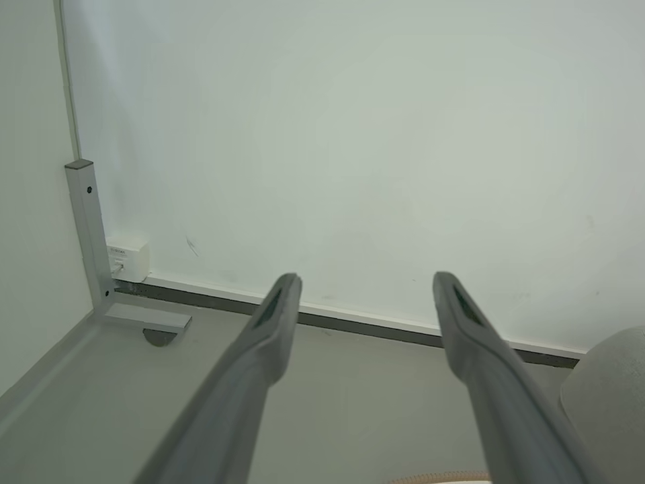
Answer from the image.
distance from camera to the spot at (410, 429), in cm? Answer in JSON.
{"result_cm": 63.7}
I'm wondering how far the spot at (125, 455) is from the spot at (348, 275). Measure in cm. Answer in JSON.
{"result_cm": 53.2}
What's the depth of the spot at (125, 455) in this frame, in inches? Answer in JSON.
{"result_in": 21.1}
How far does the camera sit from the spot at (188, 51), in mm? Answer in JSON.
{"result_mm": 619}
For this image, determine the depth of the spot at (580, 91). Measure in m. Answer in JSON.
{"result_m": 0.564}
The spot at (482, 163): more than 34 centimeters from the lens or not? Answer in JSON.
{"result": true}
